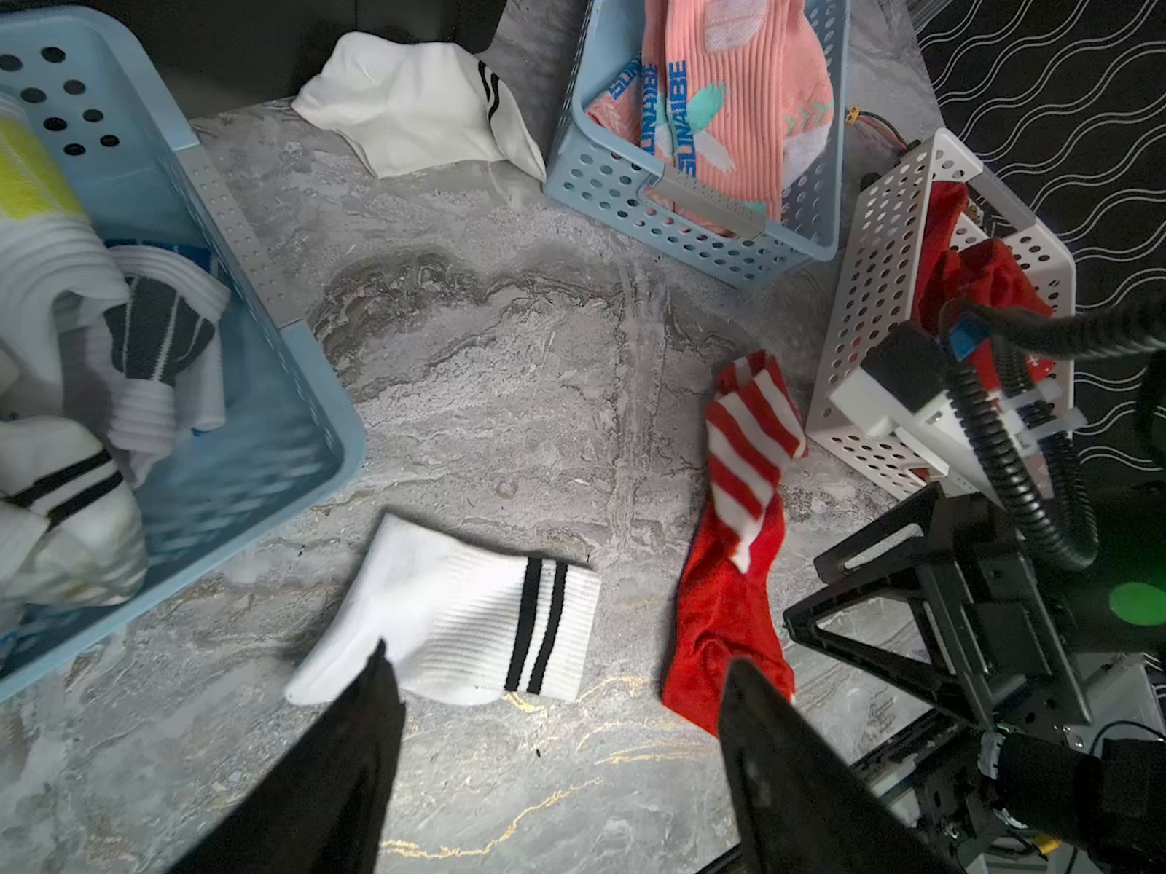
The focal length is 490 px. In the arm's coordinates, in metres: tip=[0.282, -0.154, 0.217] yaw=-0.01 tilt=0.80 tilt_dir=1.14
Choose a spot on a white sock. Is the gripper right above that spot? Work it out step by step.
White sock: pixel (459, 605)
Spot straight below the gripper: (426, 598)
Gap right in the picture ≈ 0.019 m
Gap up in the picture ≈ -0.005 m
Picture right, in the arm's axes = (cos(yaw), sin(yaw)) = (cos(-0.01), sin(-0.01)) = (1.000, -0.010)
Picture up, in the arm's axes = (-sin(yaw), cos(yaw)) = (0.010, 1.000)
Move = gap right · picture right + gap up · picture up = 0.019 · (1.000, -0.010) + (-0.005) · (0.010, 1.000) = (0.019, -0.005) m
Target = tip + move = (0.282, -0.154) + (0.019, -0.005) = (0.301, -0.159) m
Distance to move = √(0.019² + (-0.005)²) = 0.01965 m
Lined up (within 0.02 m)? 0.01965 < 0.02, so yes
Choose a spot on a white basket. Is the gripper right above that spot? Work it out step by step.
White basket: pixel (872, 307)
Spot straight below the gripper: (426, 598)
Gap right in the picture ≈ 0.338 m
Gap up in the picture ≈ 0.204 m
Picture right, in the arm's axes = (cos(yaw), sin(yaw)) = (cos(-0.01), sin(-0.01)) = (1.000, -0.010)
Picture up, in the arm's axes = (-sin(yaw), cos(yaw)) = (0.010, 1.000)
Move = gap right · picture right + gap up · picture up = 0.338 · (1.000, -0.010) + 0.204 · (0.010, 1.000) = (0.340, 0.201) m
Target = tip + move = (0.282, -0.154) + (0.340, 0.201) = (0.622, 0.047) m
Distance to move = √(0.340² + 0.201²) = 0.395 m
Lined up (within 0.02 m)? 0.395 ≥ 0.02, so no
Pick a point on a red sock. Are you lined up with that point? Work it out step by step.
Red sock: pixel (726, 629)
Spot straight below the gripper: (426, 598)
Gap right in the picture ≈ 0.200 m
Gap up in the picture ≈ -0.026 m
Picture right, in the arm's axes = (cos(yaw), sin(yaw)) = (cos(-0.01), sin(-0.01)) = (1.000, -0.010)
Picture up, in the arm's axes = (-sin(yaw), cos(yaw)) = (0.010, 1.000)
Move = gap right · picture right + gap up · picture up = 0.200 · (1.000, -0.010) + (-0.026) · (0.010, 1.000) = (0.200, -0.028) m
Target = tip + move = (0.282, -0.154) + (0.200, -0.028) = (0.482, -0.182) m
Distance to move = √(0.200² + (-0.028)²) = 0.202 m
Lined up (within 0.02 m)? 0.202 ≥ 0.02, so no
